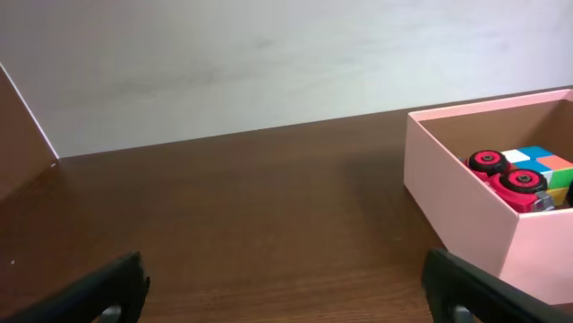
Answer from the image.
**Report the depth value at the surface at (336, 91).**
599 mm

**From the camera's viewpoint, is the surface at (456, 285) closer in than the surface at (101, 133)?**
yep

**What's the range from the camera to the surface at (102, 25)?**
537 mm

